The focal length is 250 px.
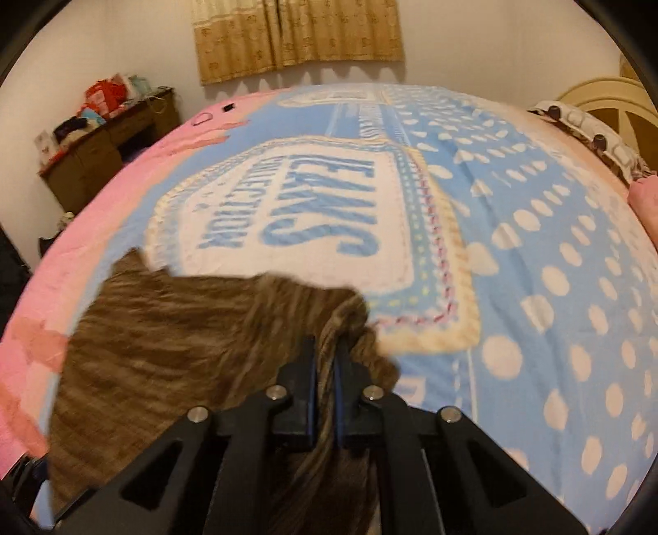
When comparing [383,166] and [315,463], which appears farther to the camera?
[383,166]

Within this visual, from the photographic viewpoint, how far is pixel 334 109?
0.465 metres

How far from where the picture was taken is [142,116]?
111.7 cm

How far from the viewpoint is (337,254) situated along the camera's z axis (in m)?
0.182

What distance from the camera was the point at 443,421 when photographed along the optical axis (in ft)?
0.202

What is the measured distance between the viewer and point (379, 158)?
0.917 ft

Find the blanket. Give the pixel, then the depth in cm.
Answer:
[513,255], 16.1 cm

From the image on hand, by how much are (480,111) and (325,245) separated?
0.682 metres

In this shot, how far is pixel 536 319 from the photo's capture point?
0.125 m

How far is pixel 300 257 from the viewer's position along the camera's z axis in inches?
7.28

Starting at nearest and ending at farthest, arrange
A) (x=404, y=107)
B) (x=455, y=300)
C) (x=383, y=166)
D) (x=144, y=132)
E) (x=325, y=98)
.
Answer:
1. (x=455, y=300)
2. (x=383, y=166)
3. (x=404, y=107)
4. (x=325, y=98)
5. (x=144, y=132)

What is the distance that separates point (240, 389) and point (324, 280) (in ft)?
0.288

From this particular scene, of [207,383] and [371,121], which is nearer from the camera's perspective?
[207,383]

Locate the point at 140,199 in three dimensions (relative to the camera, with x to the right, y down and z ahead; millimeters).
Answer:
(-282, -128, 304)

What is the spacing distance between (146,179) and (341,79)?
1.618 m

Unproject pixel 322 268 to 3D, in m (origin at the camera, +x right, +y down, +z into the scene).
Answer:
(0.001, -0.009, 0.176)

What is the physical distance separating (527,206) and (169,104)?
86.68 inches

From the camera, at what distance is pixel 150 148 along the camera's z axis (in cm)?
54.0
